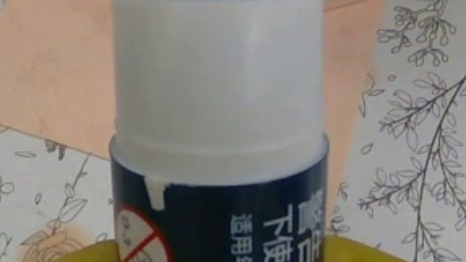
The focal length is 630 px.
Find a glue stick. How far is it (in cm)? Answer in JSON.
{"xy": [220, 152], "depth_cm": 6.3}
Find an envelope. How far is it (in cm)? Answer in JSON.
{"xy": [38, 78], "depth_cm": 26.6}
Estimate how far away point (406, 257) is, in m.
0.222
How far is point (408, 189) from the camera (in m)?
0.234
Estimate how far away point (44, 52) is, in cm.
27.2
